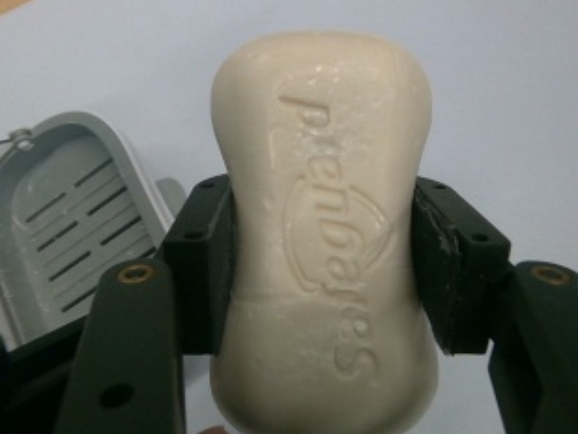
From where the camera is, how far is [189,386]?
0.197 metres

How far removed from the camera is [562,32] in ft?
0.837

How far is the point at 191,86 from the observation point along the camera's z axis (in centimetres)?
24.4

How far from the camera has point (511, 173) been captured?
9.10 inches

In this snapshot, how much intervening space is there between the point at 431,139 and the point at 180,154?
0.477 feet

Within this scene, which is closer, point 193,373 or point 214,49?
point 193,373

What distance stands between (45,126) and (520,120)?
25.7 centimetres

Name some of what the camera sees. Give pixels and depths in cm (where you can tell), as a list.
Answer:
- soap (324, 238)
- empty dish (38, 217): 19.2 cm

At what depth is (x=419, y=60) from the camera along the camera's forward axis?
9.87 inches

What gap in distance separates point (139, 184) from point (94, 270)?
0.048 m

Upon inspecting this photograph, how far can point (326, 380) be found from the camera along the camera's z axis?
0.076 metres

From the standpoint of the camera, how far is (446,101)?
0.243m

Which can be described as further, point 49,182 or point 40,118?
point 40,118

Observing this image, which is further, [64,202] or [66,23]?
[66,23]

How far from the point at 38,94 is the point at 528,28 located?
1.006ft

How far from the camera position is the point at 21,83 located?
241 mm

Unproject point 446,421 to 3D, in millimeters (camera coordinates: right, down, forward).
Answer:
(76, 99, 195)

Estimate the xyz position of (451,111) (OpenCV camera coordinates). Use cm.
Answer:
(9.8, -6.3, 24.1)
